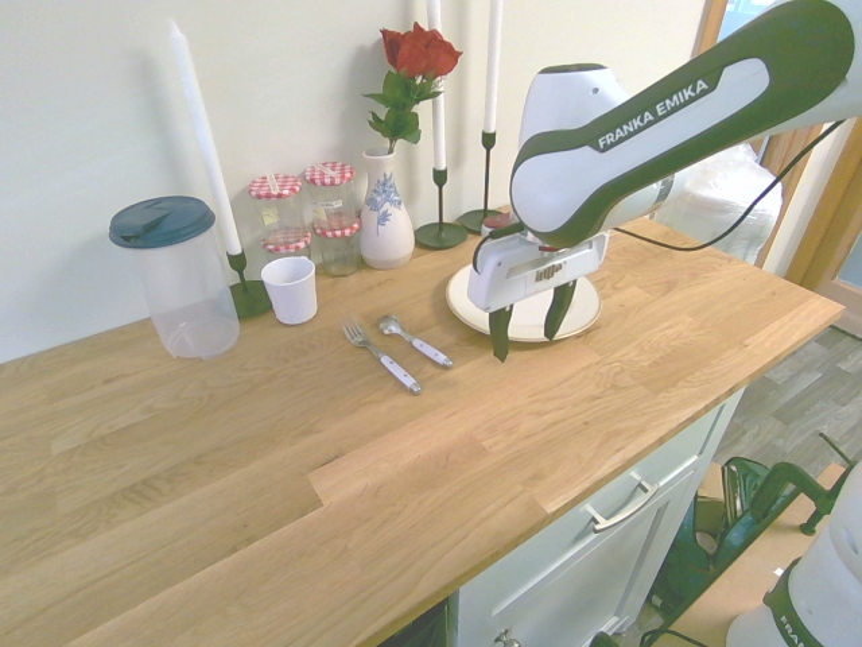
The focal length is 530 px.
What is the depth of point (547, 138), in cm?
43.3
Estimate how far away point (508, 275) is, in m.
0.602
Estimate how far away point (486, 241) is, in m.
0.579
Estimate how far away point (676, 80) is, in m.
0.347
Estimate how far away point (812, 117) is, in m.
0.324
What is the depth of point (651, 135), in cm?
36.7
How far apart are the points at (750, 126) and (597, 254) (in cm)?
34.5
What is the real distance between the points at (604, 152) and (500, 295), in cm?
24.0
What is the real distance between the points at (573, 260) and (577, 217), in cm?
23.1
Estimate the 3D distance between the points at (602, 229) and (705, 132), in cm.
12.2
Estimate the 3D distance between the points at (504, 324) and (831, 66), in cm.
40.8
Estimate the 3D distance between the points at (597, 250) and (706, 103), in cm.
33.3
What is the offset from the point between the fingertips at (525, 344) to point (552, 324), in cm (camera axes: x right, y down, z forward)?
3.7, -2.7, 0.3
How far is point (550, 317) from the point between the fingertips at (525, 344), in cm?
5.0
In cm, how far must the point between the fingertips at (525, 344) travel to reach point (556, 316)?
5.6
